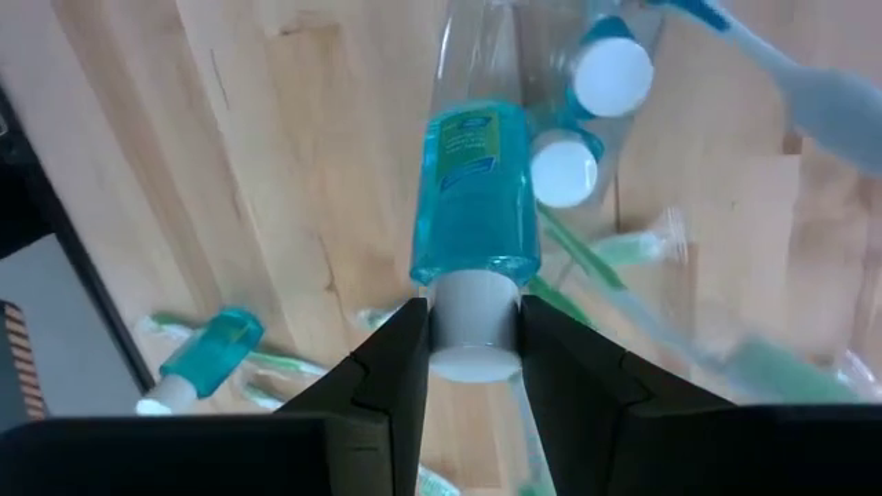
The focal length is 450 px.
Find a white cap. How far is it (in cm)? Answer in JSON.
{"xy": [476, 295], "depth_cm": 10.2}
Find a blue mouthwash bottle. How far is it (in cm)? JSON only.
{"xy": [203, 363], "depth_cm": 27.4}
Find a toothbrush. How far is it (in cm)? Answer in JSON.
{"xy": [831, 98], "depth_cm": 20.6}
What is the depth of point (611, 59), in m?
0.131
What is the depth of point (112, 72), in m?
0.263
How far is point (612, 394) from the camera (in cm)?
6.4
